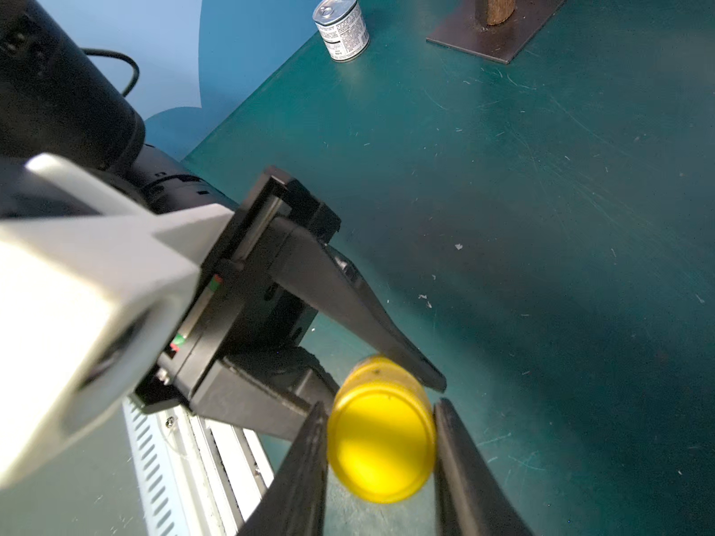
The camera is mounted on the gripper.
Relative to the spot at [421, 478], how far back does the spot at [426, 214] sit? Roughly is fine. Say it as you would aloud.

twenty-four centimetres

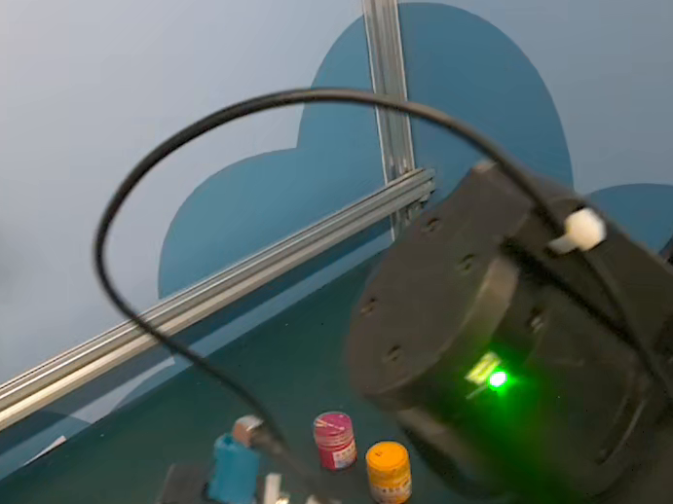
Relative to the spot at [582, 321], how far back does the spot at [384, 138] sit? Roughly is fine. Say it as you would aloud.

seventy-five centimetres

